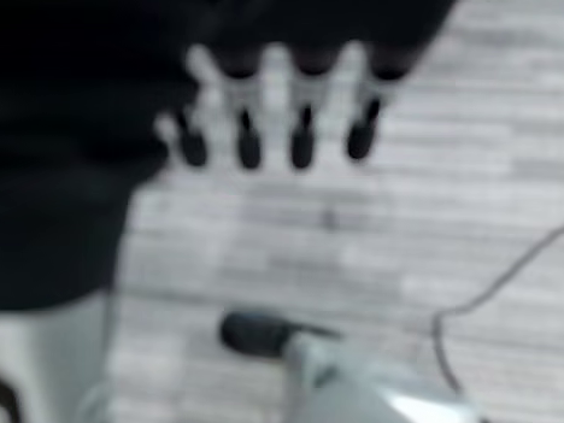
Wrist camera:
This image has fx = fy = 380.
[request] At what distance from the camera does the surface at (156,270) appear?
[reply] Roughly 0.624m.
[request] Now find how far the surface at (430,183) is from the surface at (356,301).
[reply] Roughly 0.238m.
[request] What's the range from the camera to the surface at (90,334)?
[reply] Roughly 0.127m.
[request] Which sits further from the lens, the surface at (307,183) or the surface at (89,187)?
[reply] The surface at (307,183).
